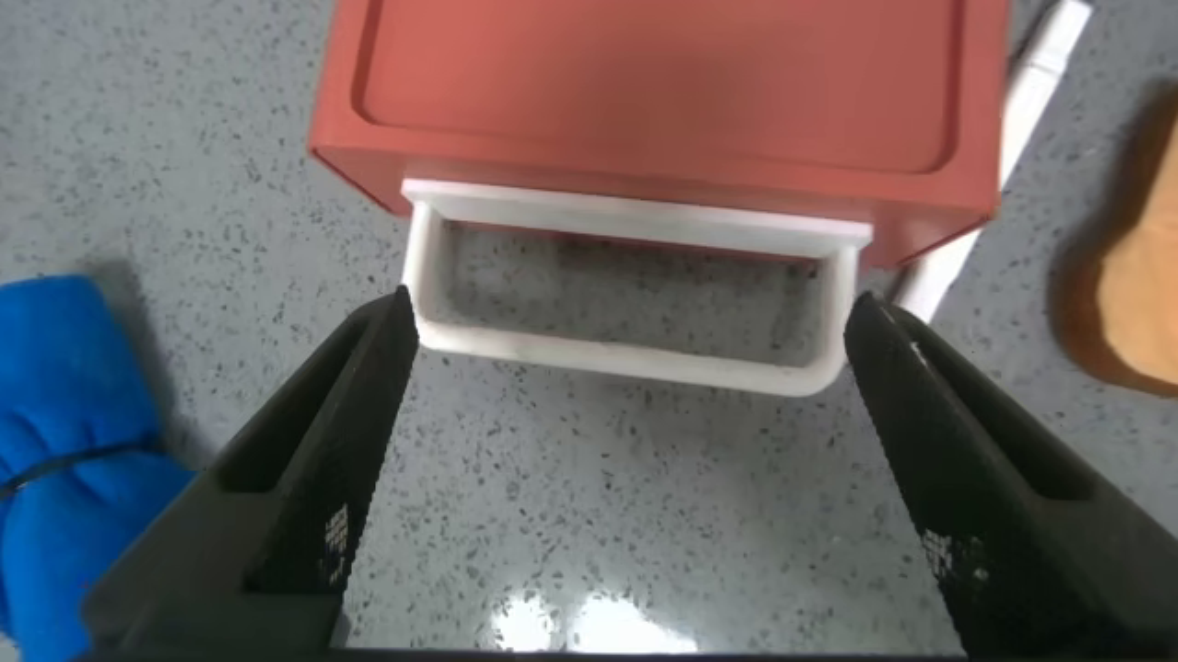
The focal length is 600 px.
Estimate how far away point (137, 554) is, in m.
0.066
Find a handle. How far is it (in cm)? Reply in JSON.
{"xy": [823, 239], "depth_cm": 18.4}
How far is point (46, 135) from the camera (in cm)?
26.7
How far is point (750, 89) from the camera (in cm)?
16.6
